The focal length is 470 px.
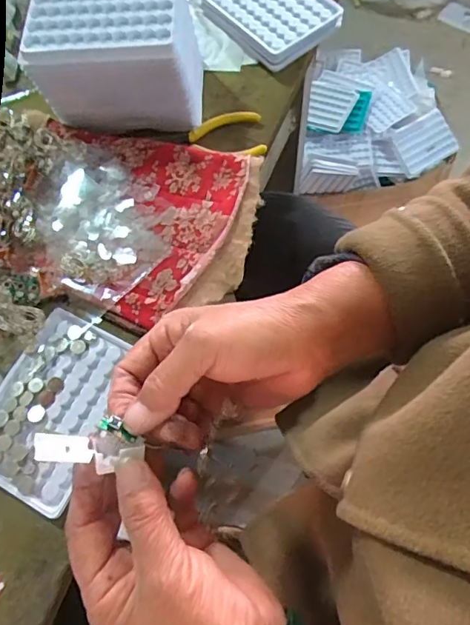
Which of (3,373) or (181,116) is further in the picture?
(181,116)

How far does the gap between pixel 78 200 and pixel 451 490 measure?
35.0 centimetres

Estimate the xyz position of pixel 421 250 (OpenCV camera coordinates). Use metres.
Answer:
(0.103, -0.034, 0.259)

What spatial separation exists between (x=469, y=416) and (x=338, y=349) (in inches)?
3.56

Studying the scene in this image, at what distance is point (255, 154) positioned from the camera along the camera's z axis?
1.383 feet

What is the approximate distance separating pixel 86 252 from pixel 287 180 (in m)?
0.435

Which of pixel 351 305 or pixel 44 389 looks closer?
pixel 351 305

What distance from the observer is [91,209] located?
403 millimetres

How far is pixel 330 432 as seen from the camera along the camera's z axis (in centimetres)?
39.8

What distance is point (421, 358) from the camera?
0.268 metres

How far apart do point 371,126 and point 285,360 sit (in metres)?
0.757

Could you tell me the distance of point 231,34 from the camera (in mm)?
473

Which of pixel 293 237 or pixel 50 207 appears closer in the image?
pixel 50 207

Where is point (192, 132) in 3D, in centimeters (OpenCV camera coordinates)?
(-4.0, -16.9, 43.8)

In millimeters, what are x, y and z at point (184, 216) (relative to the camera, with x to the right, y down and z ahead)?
(-43, -82, 399)

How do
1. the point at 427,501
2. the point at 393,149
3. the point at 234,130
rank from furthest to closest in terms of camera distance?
the point at 393,149
the point at 234,130
the point at 427,501

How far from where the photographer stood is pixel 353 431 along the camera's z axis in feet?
1.257

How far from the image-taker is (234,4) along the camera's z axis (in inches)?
18.52

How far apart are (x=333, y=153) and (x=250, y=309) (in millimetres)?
713

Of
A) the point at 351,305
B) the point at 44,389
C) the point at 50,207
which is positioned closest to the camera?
the point at 351,305

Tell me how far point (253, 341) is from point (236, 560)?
12.6 cm

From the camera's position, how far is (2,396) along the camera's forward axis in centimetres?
36.2

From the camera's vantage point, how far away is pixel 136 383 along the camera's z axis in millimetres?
271
